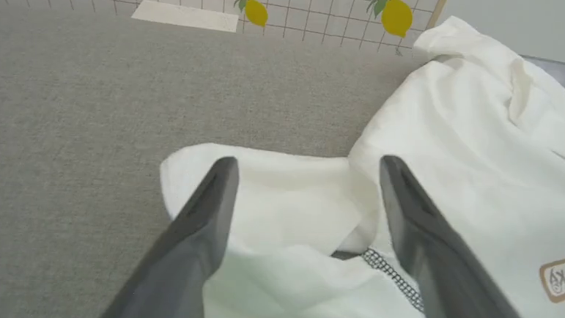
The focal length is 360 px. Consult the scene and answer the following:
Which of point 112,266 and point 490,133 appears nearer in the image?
point 112,266

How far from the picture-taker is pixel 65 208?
0.607 feet

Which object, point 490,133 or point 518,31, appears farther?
point 518,31

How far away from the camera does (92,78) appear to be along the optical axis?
10.24 inches

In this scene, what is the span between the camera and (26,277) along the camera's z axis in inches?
6.29

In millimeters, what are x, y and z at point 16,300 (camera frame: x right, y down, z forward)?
(-111, 59, 153)

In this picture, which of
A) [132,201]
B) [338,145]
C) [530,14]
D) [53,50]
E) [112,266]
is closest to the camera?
[112,266]

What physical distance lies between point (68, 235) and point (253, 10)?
716mm

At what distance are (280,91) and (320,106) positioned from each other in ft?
0.110

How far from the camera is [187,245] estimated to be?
0.262 feet

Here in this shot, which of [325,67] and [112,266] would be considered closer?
[112,266]

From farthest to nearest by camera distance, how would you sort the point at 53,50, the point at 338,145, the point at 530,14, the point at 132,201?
1. the point at 530,14
2. the point at 53,50
3. the point at 338,145
4. the point at 132,201

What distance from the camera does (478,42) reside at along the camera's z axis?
30.1 centimetres

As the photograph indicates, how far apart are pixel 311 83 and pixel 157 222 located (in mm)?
169

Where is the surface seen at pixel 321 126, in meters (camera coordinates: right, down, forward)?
(0.028, -0.024, 0.259)

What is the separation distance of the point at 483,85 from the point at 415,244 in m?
0.231

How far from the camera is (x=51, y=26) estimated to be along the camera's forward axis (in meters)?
0.305

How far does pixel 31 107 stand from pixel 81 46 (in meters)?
0.081

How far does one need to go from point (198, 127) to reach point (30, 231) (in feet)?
0.350

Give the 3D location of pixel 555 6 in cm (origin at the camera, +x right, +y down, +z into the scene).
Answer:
(76.7, -43.0, 95.7)

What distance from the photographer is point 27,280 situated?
0.159 m

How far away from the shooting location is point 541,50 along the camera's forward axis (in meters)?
1.061

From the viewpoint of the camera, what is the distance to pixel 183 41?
321 mm
